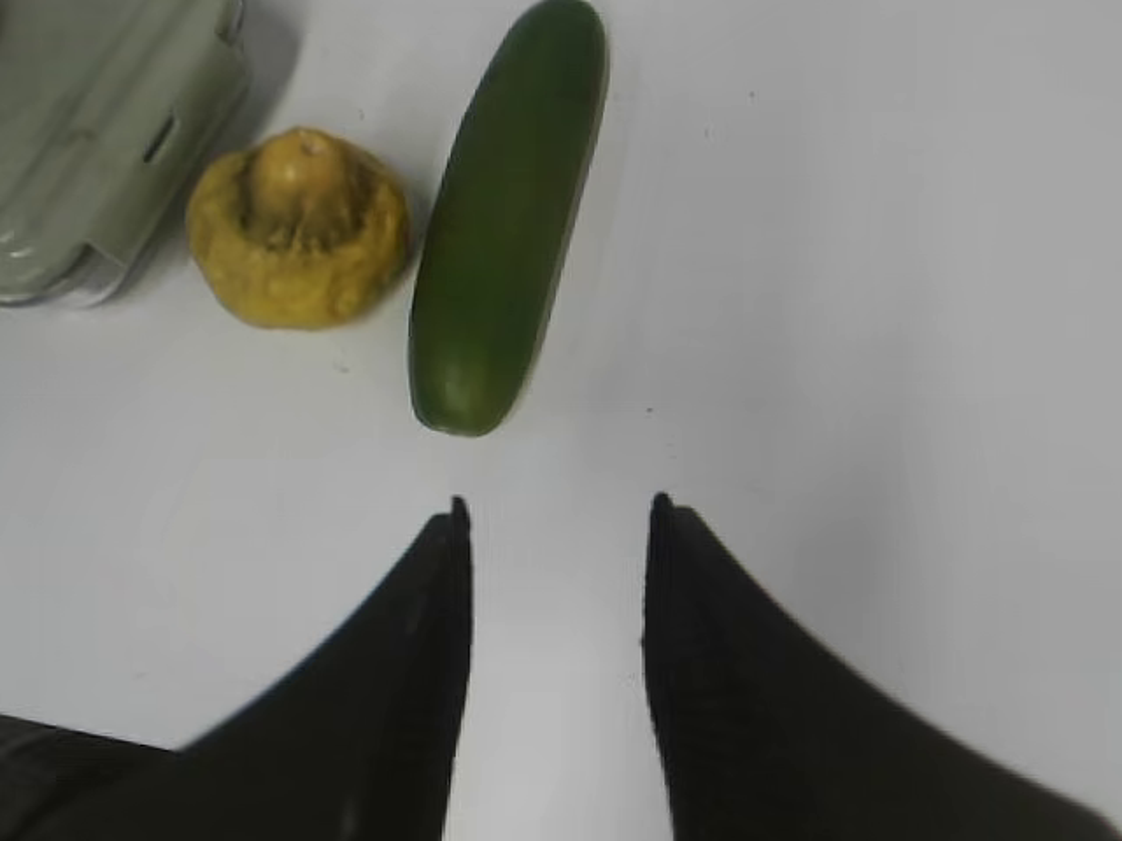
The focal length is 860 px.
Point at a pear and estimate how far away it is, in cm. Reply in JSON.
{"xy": [300, 230], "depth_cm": 27.4}
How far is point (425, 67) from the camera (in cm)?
35.9
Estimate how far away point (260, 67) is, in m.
0.360
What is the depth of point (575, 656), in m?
0.301
